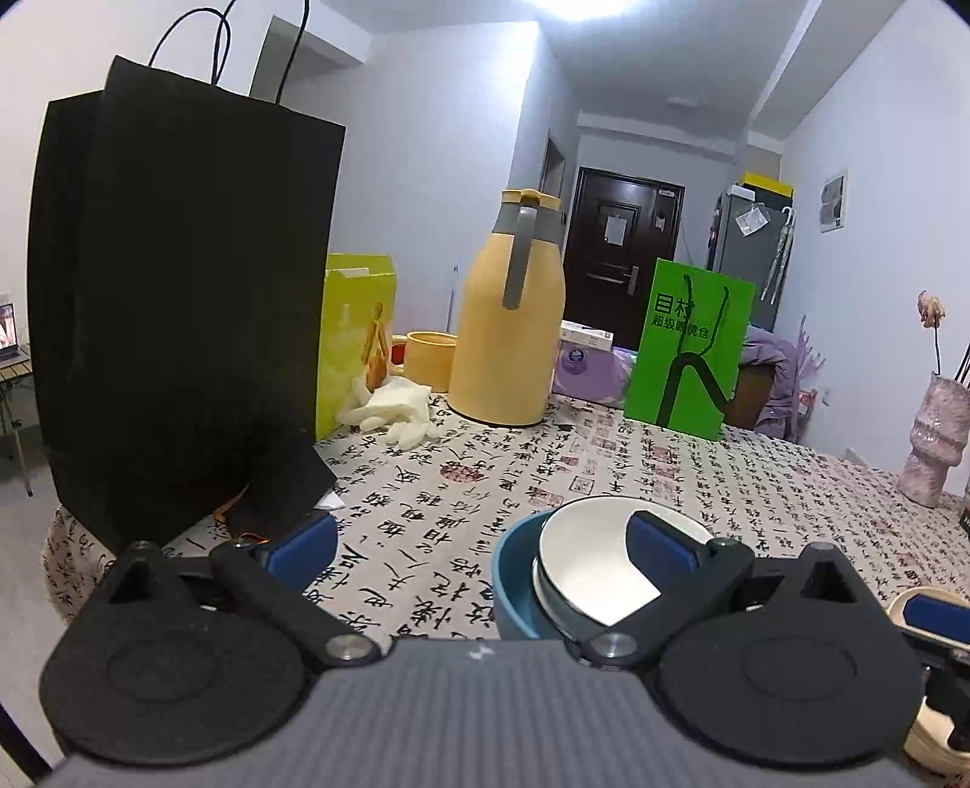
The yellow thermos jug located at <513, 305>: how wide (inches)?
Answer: 5.3 inches
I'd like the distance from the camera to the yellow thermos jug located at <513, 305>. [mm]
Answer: 549 millimeters
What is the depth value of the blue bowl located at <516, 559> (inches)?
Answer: 9.9 inches
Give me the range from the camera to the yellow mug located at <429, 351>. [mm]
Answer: 692 millimeters
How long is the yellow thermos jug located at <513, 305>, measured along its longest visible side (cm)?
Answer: 31.6 centimeters
